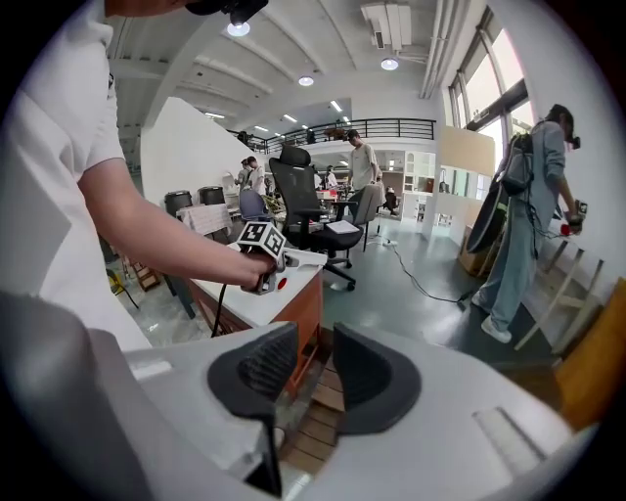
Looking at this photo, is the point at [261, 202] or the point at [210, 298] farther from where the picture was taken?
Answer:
It's the point at [261, 202].
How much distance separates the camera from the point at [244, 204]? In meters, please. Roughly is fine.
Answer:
I'd estimate 2.0 m.
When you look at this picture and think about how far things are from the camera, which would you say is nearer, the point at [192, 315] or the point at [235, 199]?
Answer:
That would be the point at [192, 315].
